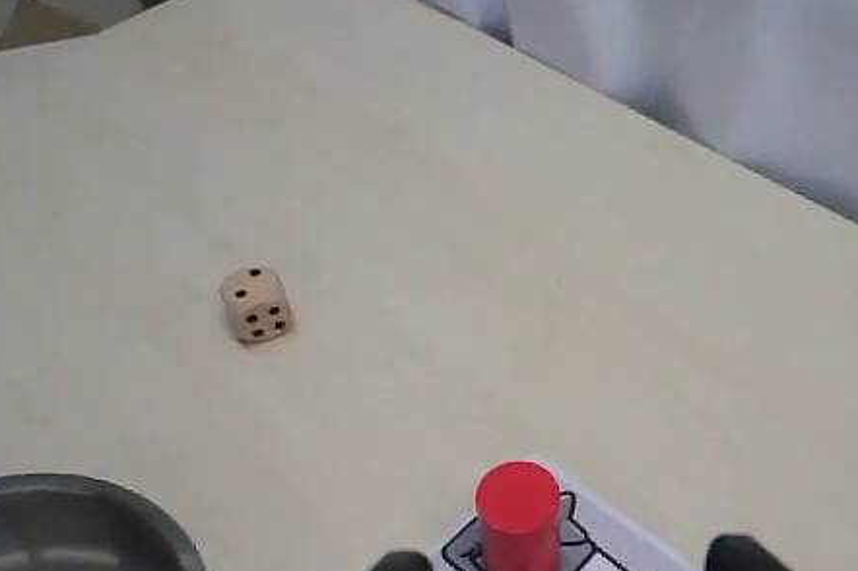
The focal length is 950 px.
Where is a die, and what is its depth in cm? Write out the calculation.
Location: (255, 302)
Endpoints: (244, 268), (267, 338)
Size in the image = sqrt((267 - 244)**2 + (338 - 268)**2) = 74 px
Physical size ~ 3.8 cm
Depth = focal length * physical size / size in the image = 950 * 3.8 / 74 = 48.8 cm
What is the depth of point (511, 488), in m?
0.384
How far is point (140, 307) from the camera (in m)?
0.529
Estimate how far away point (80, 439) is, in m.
0.473
